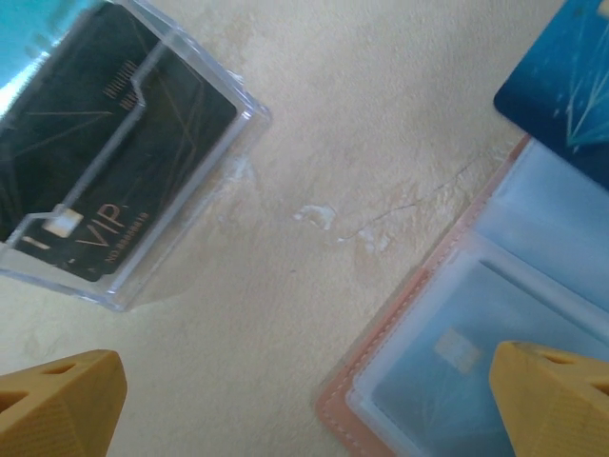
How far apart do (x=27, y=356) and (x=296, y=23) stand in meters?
0.193

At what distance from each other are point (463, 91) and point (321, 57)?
59 mm

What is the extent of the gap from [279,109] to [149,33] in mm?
54

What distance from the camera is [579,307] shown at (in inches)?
3.83

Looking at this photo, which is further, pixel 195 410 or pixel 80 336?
pixel 80 336

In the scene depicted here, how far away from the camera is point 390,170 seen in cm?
13.2

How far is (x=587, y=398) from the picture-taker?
0.064m

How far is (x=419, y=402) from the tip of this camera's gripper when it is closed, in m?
0.038

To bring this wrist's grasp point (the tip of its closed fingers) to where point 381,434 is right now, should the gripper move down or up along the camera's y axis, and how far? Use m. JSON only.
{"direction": "down", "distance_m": 0.028}

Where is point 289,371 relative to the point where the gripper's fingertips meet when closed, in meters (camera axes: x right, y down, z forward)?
(-0.005, 0.016, 0.033)

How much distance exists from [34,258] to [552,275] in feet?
0.564

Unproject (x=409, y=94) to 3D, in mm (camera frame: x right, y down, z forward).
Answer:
(40, -49, 137)

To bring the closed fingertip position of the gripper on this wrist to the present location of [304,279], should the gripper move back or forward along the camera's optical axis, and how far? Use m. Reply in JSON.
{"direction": "forward", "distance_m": 0.039}

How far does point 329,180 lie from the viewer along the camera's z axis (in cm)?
13.9

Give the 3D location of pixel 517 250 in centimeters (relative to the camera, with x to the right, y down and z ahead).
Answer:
(6.2, 0.7, 10.5)

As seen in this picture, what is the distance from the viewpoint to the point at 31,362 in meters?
0.166

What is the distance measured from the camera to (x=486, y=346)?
10.2 centimetres

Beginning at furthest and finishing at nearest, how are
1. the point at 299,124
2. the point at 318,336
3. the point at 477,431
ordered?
the point at 299,124, the point at 318,336, the point at 477,431

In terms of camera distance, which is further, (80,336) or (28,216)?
(80,336)

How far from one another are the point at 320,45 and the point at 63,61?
9.6cm

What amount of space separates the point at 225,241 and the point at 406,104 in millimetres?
86

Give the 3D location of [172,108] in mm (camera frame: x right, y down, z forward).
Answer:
(-46, -42, 133)

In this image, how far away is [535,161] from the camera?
108 millimetres

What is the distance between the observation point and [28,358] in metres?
0.167

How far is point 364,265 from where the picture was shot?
0.418 ft

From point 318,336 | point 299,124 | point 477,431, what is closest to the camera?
point 477,431

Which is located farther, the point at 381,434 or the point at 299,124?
the point at 299,124
